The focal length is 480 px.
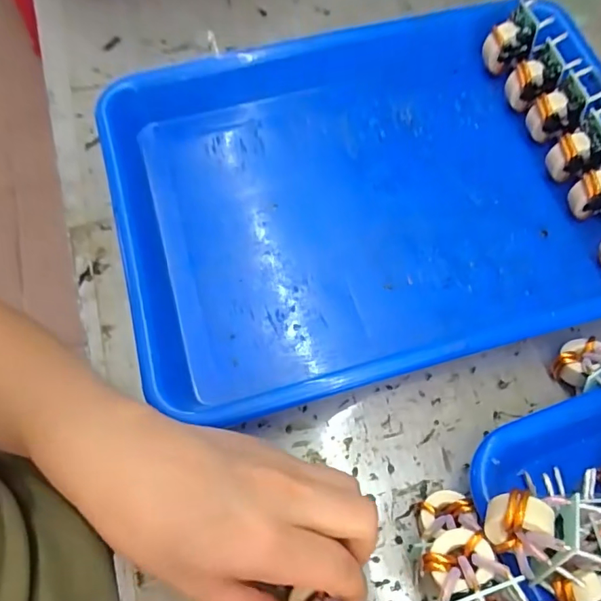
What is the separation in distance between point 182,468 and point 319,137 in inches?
9.93

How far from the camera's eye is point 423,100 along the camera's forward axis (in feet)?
1.203

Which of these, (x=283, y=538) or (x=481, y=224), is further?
(x=481, y=224)

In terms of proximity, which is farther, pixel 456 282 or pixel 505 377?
pixel 456 282

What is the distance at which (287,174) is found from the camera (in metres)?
0.346

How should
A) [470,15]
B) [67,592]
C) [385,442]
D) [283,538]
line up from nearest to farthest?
1. [283,538]
2. [385,442]
3. [67,592]
4. [470,15]

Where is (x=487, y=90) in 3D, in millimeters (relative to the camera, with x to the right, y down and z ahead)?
(139, -149, 369)

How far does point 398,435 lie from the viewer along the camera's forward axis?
25.2 cm

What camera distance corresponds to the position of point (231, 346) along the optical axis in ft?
0.915

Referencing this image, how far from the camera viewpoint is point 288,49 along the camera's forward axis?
0.361m

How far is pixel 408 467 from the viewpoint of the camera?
24.2 cm

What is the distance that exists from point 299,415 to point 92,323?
0.138m

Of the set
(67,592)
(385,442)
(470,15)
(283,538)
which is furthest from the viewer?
(470,15)

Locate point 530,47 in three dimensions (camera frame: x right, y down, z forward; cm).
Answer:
(15.8, -16.6, 34.3)

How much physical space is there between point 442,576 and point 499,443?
7.0 centimetres

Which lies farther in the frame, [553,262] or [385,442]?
[553,262]

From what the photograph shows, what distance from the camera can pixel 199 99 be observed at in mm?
371

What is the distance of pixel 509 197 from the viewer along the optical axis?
31.8 centimetres

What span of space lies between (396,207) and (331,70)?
0.385ft

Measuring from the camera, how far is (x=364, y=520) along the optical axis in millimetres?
185

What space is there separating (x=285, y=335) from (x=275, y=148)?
0.145 metres

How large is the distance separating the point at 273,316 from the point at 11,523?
0.204 metres

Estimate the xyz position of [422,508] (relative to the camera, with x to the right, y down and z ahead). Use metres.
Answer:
(0.061, 0.103, 0.217)
